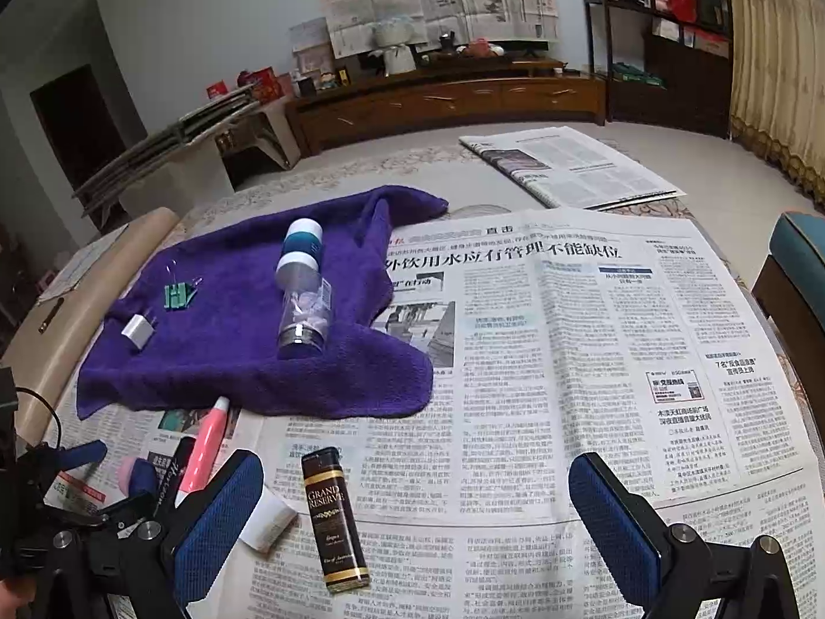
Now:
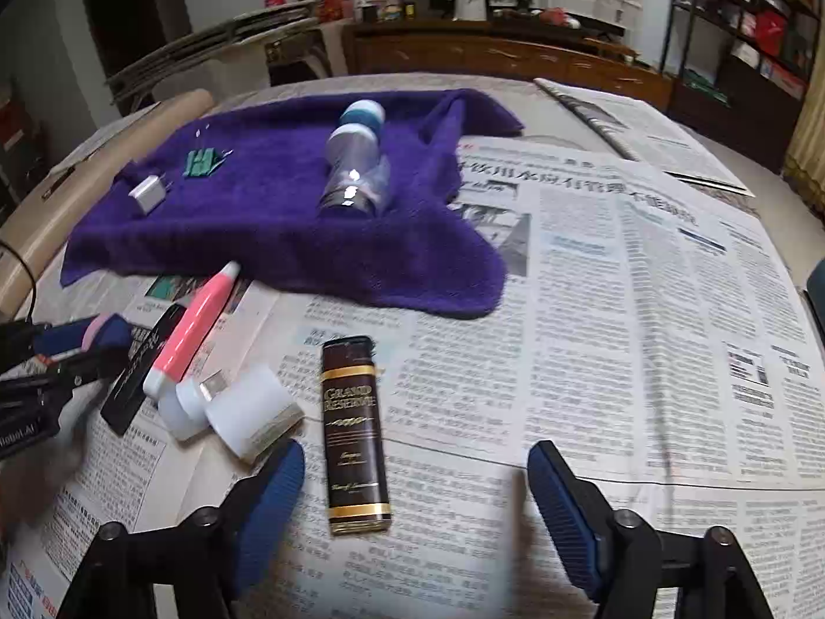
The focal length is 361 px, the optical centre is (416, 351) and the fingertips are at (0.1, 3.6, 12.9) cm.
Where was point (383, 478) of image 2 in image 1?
[358, 549]
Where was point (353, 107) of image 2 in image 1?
[293, 229]
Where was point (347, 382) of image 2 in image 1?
[322, 484]
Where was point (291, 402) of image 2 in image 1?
[285, 507]
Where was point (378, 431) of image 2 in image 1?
[350, 517]
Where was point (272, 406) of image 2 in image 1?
[273, 511]
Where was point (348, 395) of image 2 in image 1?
[324, 494]
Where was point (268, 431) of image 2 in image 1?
[273, 529]
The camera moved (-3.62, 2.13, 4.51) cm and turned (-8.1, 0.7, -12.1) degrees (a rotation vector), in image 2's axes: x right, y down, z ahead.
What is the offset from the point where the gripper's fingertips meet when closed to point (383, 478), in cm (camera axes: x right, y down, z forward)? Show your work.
In image 1: (358, 549)
Lens distortion: too large to triangulate
Depth by eye ≈ 12.2 cm
Right of the camera ≈ -1.2 cm
Down from the camera ≈ 4.5 cm
Offset = (right, down, depth) - fingertips = (-1.2, 4.5, 12.2) - (0.1, 3.6, 12.9) = (-1.3, 0.9, -0.7) cm
Between the fingers? yes
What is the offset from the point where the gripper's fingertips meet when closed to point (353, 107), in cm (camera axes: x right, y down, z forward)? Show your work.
In image 1: (293, 229)
Lens distortion: large, but it has little effect on this depth
Corrected for the turn = (293, 229) rotated by (8.1, -0.7, 12.1) degrees = (316, 143)
Disparity in x = 316 - 353 = -37 px
Pixels from centre = 316 - 416 = -100 px
Depth = (focal length × move right - pixels from centre × move ahead) / disparity = (361 × (-3.62) - (-100) × 4.51) / (-37) = (-1306.82 - (-451)) / (-37) = -855.82 / (-37) = 23.1 cm
Right of the camera ≈ -4.9 cm
Down from the camera ≈ -18.9 cm
Offset = (right, down, depth) - fingertips = (-4.9, -18.9, 23.1) - (0.1, 3.6, 12.9) = (-5.0, -22.5, 10.2) cm
Between the fingers? no
